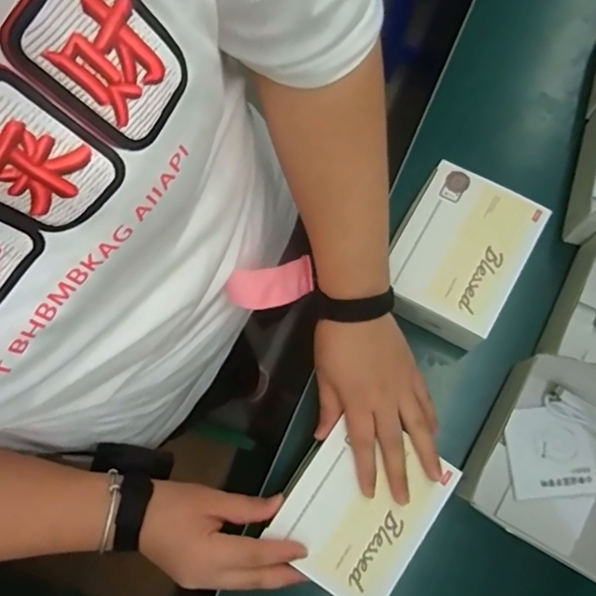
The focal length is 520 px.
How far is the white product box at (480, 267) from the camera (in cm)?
51.5
